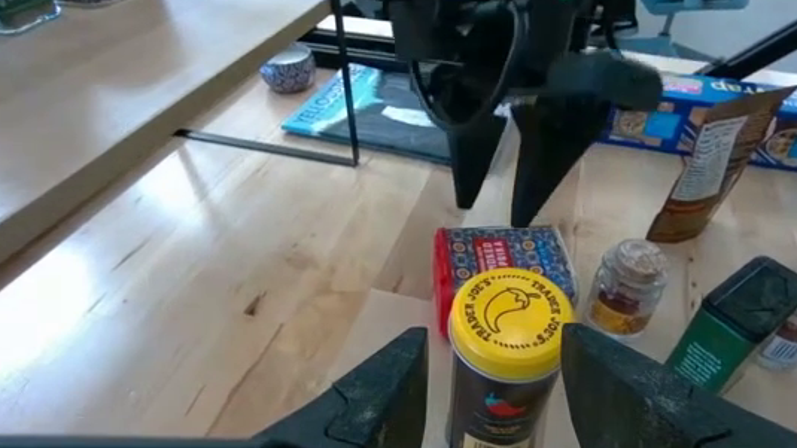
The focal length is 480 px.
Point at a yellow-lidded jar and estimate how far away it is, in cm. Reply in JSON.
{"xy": [510, 316], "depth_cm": 18.8}
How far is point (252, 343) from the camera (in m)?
0.305
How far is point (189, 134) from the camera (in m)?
0.480
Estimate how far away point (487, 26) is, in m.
0.248
